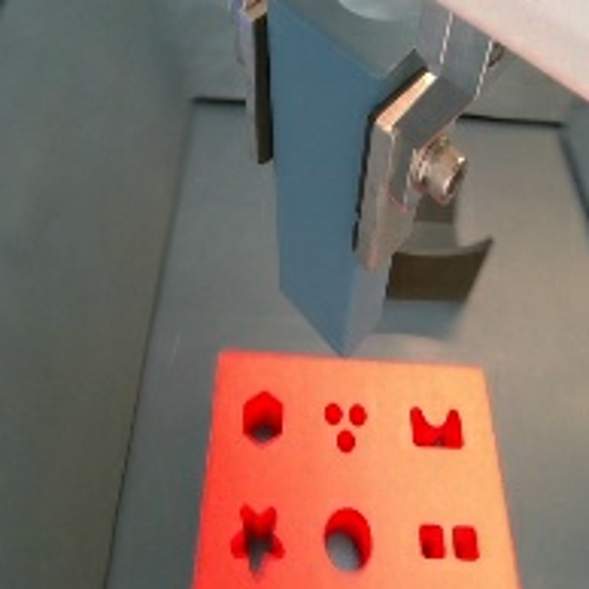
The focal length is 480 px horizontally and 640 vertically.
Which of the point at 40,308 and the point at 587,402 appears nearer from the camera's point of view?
the point at 40,308

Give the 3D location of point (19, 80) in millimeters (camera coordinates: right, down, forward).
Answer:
(-244, -143, 416)

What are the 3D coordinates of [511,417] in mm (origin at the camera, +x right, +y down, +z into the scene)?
(206, 87, 450)

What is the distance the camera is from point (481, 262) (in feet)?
1.52

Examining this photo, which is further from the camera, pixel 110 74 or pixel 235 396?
pixel 110 74

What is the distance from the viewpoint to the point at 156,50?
579 millimetres

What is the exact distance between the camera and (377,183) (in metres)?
0.12

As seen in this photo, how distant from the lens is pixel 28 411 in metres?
0.35

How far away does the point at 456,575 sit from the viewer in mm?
341

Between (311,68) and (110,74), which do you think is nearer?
(311,68)

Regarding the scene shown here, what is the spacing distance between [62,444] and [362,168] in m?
0.33

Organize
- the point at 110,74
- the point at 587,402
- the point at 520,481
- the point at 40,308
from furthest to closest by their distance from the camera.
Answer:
1. the point at 110,74
2. the point at 587,402
3. the point at 520,481
4. the point at 40,308

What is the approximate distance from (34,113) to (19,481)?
0.785 feet

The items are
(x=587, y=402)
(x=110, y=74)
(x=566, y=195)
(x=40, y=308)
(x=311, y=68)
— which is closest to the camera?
(x=311, y=68)

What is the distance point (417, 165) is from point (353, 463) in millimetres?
288

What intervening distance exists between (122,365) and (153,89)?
0.864 feet

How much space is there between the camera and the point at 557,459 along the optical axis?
0.43 metres

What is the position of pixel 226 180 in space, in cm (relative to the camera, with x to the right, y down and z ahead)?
(-8.2, -10.2, 56.7)

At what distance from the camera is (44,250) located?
39.5 centimetres

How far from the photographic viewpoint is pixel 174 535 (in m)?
0.39

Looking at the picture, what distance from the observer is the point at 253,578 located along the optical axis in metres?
0.34

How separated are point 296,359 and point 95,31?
345 mm

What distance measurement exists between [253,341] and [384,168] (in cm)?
36.7
